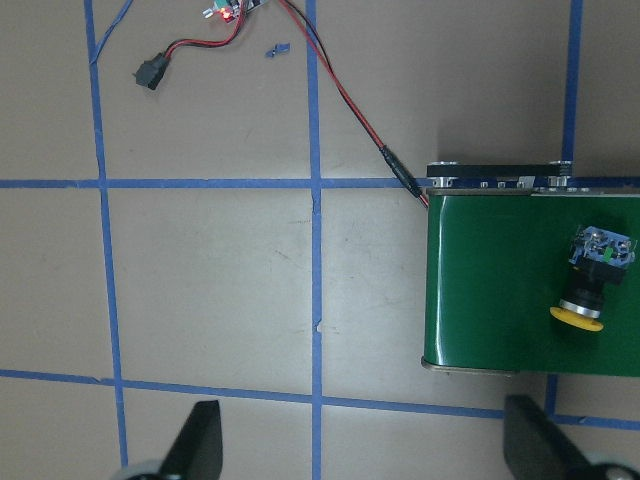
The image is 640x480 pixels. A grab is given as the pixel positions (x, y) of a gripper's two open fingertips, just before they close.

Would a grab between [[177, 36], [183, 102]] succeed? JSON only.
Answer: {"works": false, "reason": "misses"}

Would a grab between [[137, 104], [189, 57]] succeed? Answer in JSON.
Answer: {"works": false, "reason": "slips"}

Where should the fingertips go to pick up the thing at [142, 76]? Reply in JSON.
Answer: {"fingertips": [[141, 58], [169, 85]]}

